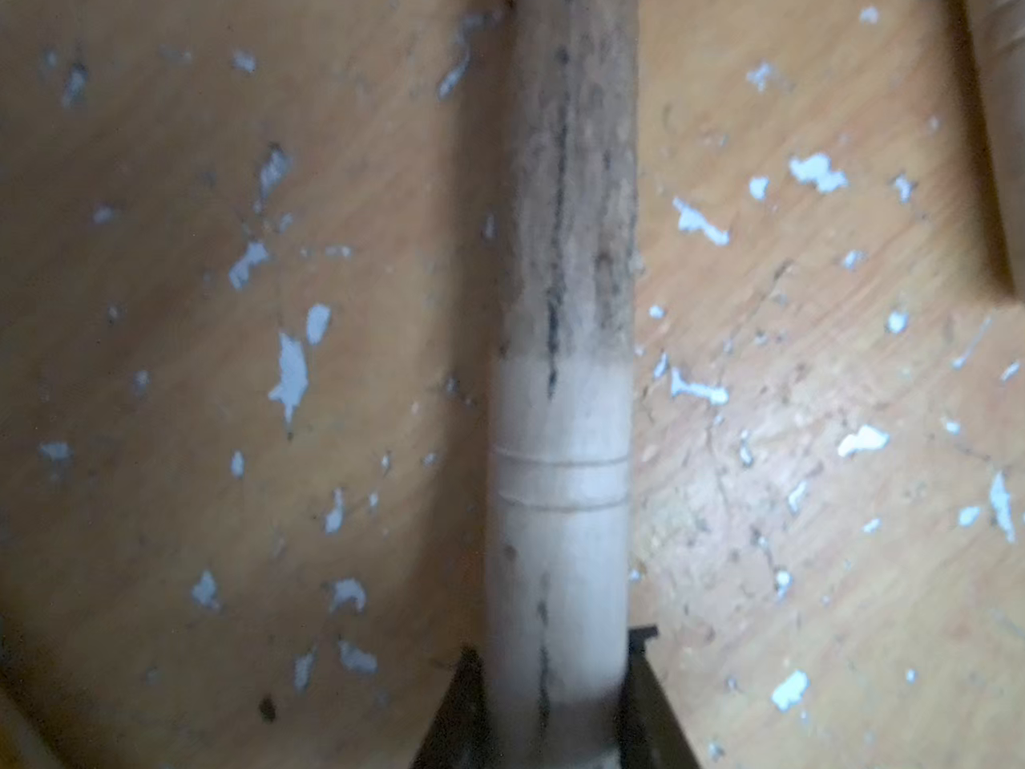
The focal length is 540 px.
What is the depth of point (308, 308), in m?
0.098
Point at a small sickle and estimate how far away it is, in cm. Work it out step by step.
Position in the image: (566, 225)
Endpoints: (497, 348), (632, 351)
Span in pixels = sqrt((632 - 497)^2 + (351 - 348)^2) = 135 px
Physical span: about 2.0 cm
Distance = focal length * physical span / span in pixels = 540 * 2.0 / 135 = 8.0 cm
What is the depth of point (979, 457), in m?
0.109
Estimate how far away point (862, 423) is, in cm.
10.6
